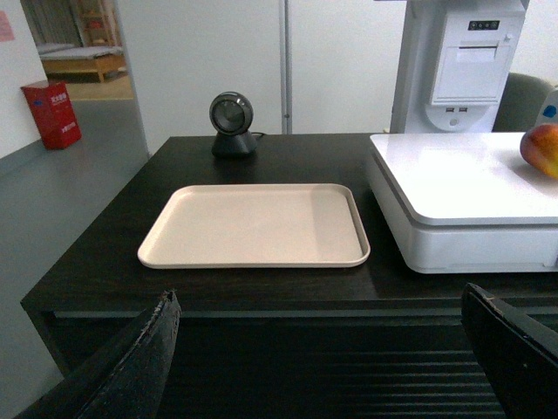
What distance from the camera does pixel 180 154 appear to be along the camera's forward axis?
0.775 m

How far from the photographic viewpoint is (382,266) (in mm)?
434

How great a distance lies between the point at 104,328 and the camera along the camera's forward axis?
417 millimetres

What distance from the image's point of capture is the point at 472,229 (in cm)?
37.5

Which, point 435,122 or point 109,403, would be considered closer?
point 109,403

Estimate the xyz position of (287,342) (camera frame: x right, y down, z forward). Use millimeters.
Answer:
(0, 147, 411)

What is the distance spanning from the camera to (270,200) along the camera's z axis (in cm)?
58.4

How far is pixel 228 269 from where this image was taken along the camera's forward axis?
0.439m

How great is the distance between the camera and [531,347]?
7.5 centimetres

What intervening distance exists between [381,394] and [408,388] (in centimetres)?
3.5

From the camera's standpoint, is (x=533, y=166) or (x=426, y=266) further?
(x=533, y=166)

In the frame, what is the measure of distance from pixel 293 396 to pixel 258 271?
173 millimetres

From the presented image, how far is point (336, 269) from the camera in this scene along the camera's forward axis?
433 mm

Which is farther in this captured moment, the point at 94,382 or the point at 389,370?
the point at 389,370

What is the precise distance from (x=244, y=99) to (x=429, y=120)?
367 mm

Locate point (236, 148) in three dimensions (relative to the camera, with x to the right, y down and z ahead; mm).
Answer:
(-108, -144, 745)

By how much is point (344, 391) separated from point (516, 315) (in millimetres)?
423
